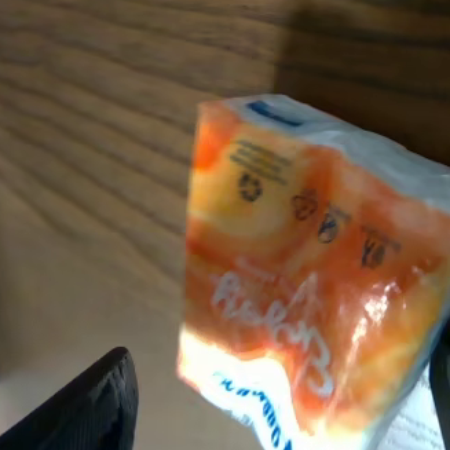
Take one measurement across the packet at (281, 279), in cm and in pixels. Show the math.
True size ≈ 4.9 cm
Opposite edges: (186, 239), (433, 343)
Size in the image = √((433 − 186)² + (343 − 239)²) = 268 px
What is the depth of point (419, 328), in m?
0.066
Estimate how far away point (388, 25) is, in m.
0.084
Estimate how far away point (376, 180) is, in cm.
6.5
